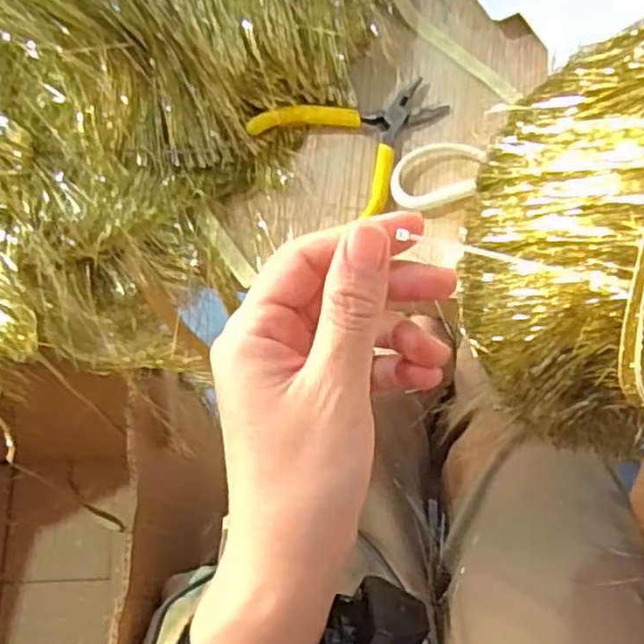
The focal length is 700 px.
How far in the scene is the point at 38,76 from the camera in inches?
15.45

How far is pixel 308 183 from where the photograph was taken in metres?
0.42

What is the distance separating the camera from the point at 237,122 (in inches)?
16.59

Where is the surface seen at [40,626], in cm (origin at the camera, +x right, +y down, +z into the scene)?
(-42.7, 46.4, 102.9)

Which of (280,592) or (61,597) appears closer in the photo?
(280,592)

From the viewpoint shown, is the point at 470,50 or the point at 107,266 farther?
the point at 470,50

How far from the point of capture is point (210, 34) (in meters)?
0.41

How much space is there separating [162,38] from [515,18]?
0.22 meters

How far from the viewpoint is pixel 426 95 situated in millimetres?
449

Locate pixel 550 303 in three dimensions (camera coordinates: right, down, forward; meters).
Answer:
(0.098, -0.007, 0.299)

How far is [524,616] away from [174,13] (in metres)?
0.44

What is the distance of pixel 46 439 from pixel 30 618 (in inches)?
10.61

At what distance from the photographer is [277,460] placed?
237mm

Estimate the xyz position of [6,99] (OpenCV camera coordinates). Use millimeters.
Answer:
(-166, -115, 392)

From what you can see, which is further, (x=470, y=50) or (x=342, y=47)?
(x=470, y=50)

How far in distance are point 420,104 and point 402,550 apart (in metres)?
0.33

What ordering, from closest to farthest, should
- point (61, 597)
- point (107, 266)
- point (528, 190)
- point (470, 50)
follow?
point (528, 190) → point (107, 266) → point (470, 50) → point (61, 597)

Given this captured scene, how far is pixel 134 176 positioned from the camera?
0.40 metres

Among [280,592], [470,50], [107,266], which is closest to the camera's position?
[280,592]

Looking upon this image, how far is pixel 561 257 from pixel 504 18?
0.762 feet

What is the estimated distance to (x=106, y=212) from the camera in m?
0.39

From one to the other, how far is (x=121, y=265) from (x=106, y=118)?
75 millimetres

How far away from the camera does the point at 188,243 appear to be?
1.282ft
